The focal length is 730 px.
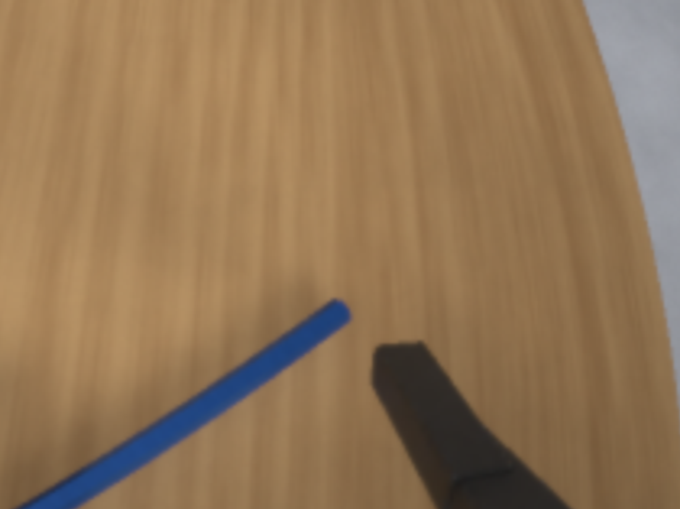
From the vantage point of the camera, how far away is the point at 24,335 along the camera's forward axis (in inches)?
5.36

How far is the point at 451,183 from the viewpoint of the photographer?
179mm

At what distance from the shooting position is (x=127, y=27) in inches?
6.79

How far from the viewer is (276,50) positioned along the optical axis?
181 millimetres

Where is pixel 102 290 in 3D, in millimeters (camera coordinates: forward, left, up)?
(145, 49, -8)

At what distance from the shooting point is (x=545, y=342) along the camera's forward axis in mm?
168

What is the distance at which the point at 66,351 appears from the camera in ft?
0.45

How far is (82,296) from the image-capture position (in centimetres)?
14.3

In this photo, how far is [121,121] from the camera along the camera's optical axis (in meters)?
0.16

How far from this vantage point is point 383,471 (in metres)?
0.15
